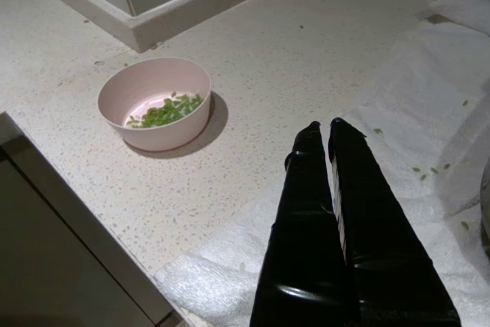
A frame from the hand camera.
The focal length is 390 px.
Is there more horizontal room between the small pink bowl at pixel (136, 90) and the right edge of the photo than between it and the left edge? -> yes
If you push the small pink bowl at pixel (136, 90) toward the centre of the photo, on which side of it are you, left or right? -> left
